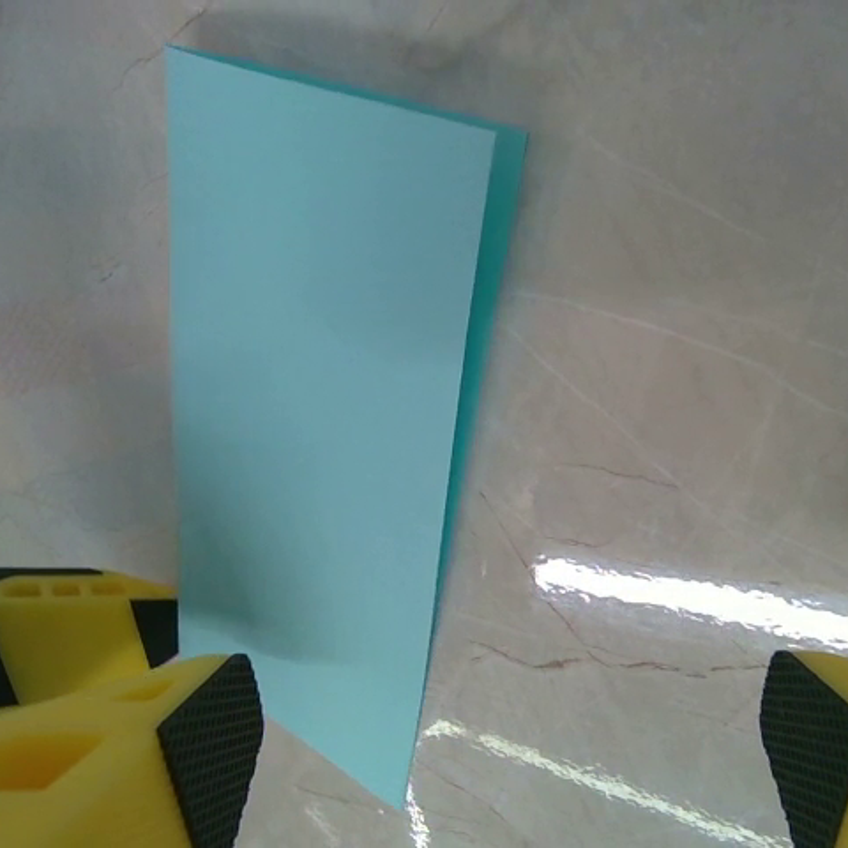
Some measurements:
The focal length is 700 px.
### How far is the turquoise paper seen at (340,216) beyond where the jaws currently end, along the gripper axis?
A. 170 mm
B. 45 mm
C. 87 mm
C

### The turquoise paper left of the gripper?
A. No
B. Yes
B

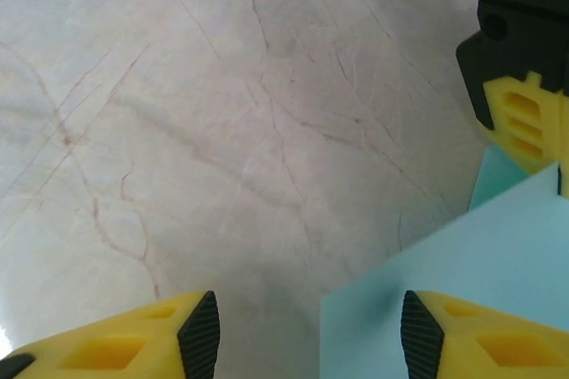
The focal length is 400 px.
### How far is the paper seen at (539,256) beyond where the jaws currently end, along the gripper axis?
A. 18 mm
B. 38 mm
B

### The paper seen at (539,256) left of the gripper?
A. Yes
B. No
B

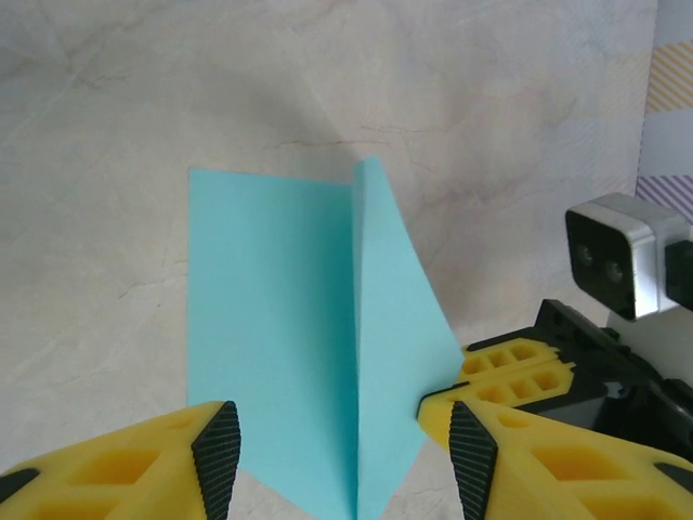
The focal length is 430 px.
### How far is the paper seen at (318,329) beyond where the jaws currently end, along the gripper axis?
A. 43 mm
B. 205 mm
C. 94 mm
C

### The paper seen at (318,329) left of the gripper?
A. Yes
B. No
A

